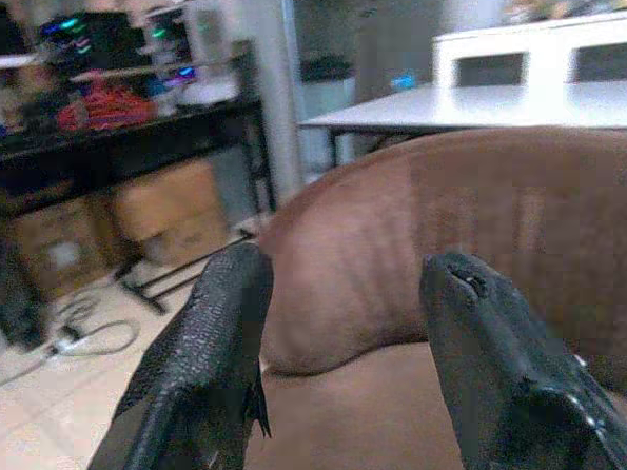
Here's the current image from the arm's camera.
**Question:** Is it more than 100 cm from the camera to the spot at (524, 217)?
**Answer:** no

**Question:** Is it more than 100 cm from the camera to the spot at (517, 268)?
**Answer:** no

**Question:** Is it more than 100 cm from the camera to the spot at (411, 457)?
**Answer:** no

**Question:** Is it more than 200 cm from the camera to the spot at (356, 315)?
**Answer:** no

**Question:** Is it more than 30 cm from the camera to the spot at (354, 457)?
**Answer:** yes

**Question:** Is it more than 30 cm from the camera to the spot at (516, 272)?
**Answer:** yes

